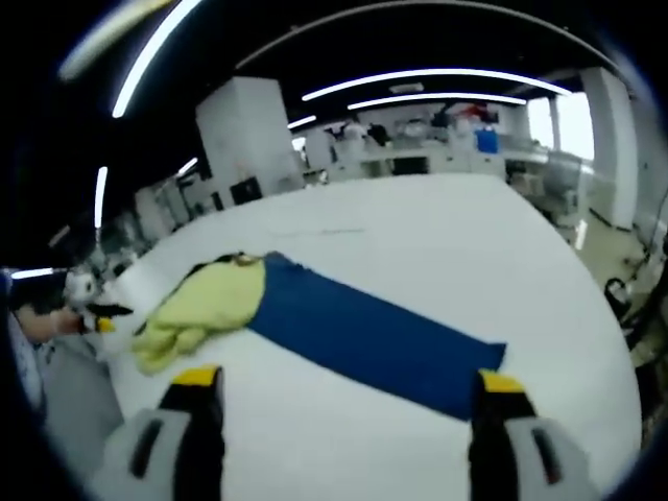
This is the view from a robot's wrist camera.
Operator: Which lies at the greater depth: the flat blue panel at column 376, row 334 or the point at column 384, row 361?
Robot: Probably the flat blue panel at column 376, row 334.
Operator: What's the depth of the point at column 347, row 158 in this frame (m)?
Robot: Looks like 2.242 meters.
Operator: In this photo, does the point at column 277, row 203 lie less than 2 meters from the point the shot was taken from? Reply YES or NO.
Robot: YES
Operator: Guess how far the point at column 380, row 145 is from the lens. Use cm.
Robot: The depth is 457.0 centimeters.
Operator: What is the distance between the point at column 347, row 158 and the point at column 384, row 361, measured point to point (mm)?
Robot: About 2443 millimeters.
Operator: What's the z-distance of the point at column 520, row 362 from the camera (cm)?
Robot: That's 14.8 centimeters.
